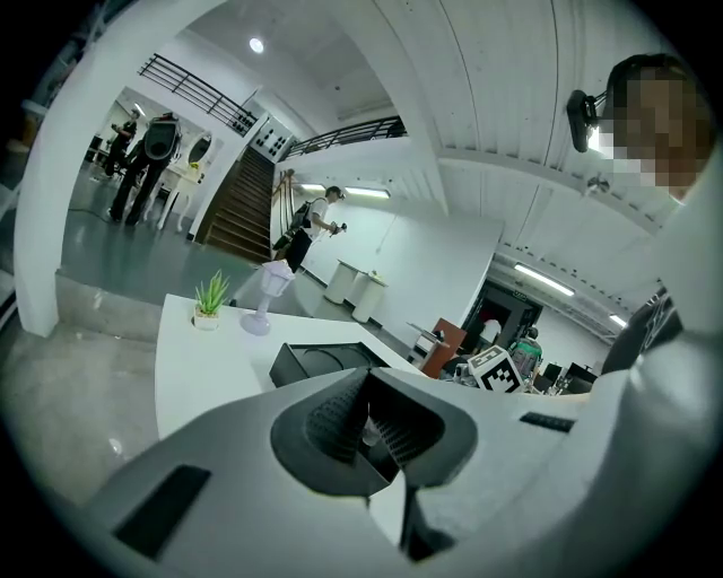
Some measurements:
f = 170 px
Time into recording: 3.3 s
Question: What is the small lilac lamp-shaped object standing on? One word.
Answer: Table

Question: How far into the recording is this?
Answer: It is 3.3 s into the recording.

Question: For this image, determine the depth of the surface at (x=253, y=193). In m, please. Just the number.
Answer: 3.21

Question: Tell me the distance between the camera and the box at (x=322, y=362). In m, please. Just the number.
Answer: 0.30

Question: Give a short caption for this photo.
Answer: A fisheye view from a gripper shows a white table in a busy indoor workspace.

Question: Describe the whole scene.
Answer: A wide fisheye view looks past a gripper at a white table holding a small potted plant, a lilac lamp-shaped object and a black tray-like item. Behind it is a large white indoor space with a staircase, railings and ceiling lights. Several people are standing or working around the room, and one person with a blurred face is close by at the upper right.

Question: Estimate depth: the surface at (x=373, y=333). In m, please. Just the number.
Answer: 2.54

